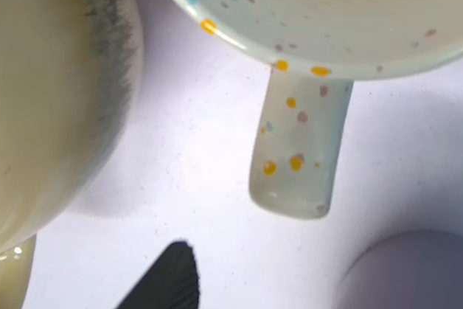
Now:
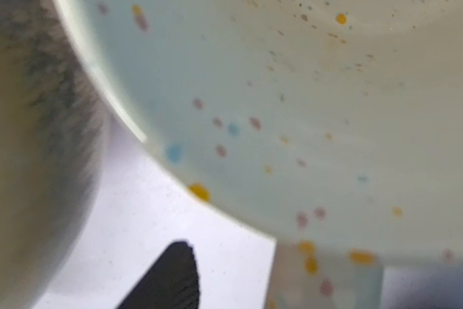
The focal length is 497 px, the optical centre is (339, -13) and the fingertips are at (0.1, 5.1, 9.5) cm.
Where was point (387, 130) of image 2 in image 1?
[353, 18]
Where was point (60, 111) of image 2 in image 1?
[107, 25]
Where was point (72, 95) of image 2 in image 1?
[116, 17]
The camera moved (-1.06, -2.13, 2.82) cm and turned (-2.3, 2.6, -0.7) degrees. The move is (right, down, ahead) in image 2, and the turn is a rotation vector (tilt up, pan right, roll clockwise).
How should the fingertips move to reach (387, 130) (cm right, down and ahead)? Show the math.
Same point in image 1: (353, 18)
Lens distortion: small
With the camera's turn undone = (353, 18) rotated by (2.3, -2.6, 0.7) degrees = (330, -2)
Shift in y = -2 − 130 = -132 px
Pixels from centre = -2 − (-13) = 11 px
Depth = (focal length × move down − pixels from centre × move ahead) ÷ shift = (497 × (-2.13) − 11 × 2.82) ÷ (-132) = (-1058.61 − 31.02) ÷ (-132) = -1089.63 ÷ (-132) = 8.3 cm
Right of the camera ≈ 0.8 cm
Down from the camera ≈ 2.2 cm
Offset = (right, down, depth) − fingertips = (0.8, 2.2, 8.3) − (0.1, 5.1, 9.5) = (0.7, -2.9, -1.2) cm
Between the fingers? no
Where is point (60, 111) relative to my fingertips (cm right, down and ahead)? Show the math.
Same point in image 1: (107, 25)
Lens distortion: small
With the camera's turn undone = (107, 25) rotated by (2.3, -2.6, 0.7) degrees = (79, 3)
Shift in y = 3 − 111 = -108 px
Pixels from centre = 3 − (-13) = 16 px
Depth = (focal length × move down − pixels from centre × move ahead) ÷ shift = (497 × (-2.13) − 16 × 2.82) ÷ (-108) = (-1058.61 − 45.12) ÷ (-108) = -1103.73 ÷ (-108) = 10.2 cm
Right of the camera ≈ -5.7 cm
Down from the camera ≈ 2.4 cm
Offset = (right, down, depth) − fingertips = (-5.7, 2.4, 10.2) − (0.1, 5.1, 9.5) = (-5.8, -2.7, 0.7) cm
Between the fingers? no
